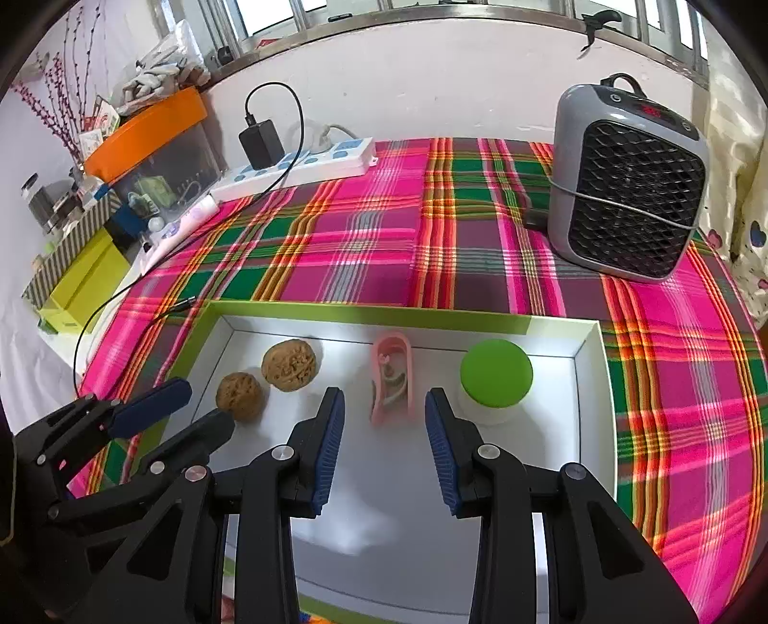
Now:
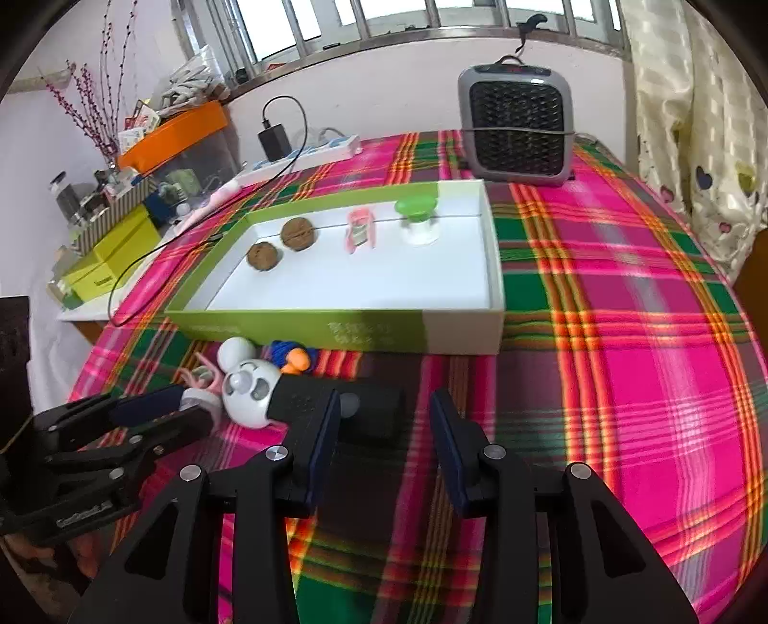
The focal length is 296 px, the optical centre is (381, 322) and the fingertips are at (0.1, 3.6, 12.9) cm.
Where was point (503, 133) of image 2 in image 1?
[621, 213]
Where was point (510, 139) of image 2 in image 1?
[626, 223]
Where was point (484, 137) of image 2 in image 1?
[590, 211]
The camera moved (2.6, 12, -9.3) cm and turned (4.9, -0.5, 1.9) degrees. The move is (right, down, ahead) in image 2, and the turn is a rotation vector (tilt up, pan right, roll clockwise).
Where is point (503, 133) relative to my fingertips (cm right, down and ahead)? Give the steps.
Same point in image 1: (621, 213)
Lens distortion: too large to triangulate
Depth by eye ≈ 22.5 cm
Right of the camera ≈ 11.7 cm
Down from the camera ≈ -18.2 cm
From the fingertips = (right, down, depth) - fingertips = (11.7, -18.2, 22.5) - (0.1, 3.6, 12.9) = (11.6, -21.8, 9.6) cm
Between the fingers? no
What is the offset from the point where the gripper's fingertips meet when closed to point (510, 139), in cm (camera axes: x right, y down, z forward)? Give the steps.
Same point in image 1: (626, 223)
Lens distortion: too large to triangulate
Depth by eye ≈ 22.6 cm
Right of the camera ≈ 12.4 cm
Down from the camera ≈ -17.6 cm
From the fingertips = (right, down, depth) - fingertips = (12.4, -17.6, 22.6) - (0.1, 3.6, 12.9) = (12.3, -21.2, 9.7) cm
Between the fingers? no
